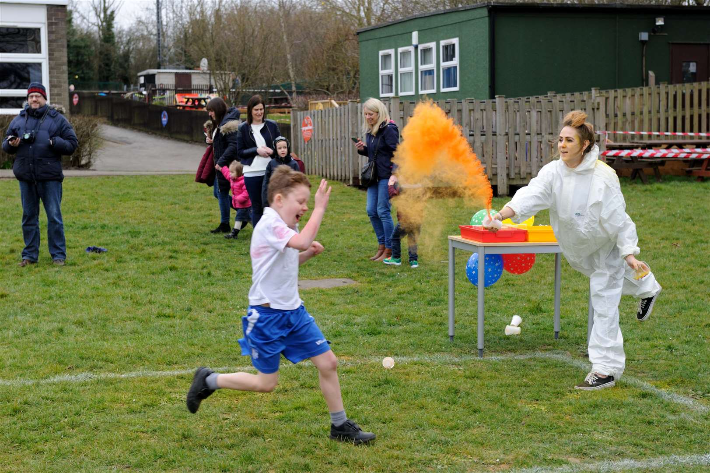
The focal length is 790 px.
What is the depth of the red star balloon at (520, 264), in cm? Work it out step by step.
Edges: (503, 262), (534, 262)
Physical size ≈ 29.2 cm
Apparent size = 534 - 503 = 31 px
Depth = focal length * physical size / apparent size = 790 * 29.2 / 31 = 744.1 cm
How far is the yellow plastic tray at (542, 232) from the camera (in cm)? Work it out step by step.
Edges: (527, 240), (556, 240)
Physical size ≈ 24.0 cm
Apparent size = 556 - 527 = 29 px
Depth = focal length * physical size / apparent size = 790 * 24.0 / 29 = 653.8 cm
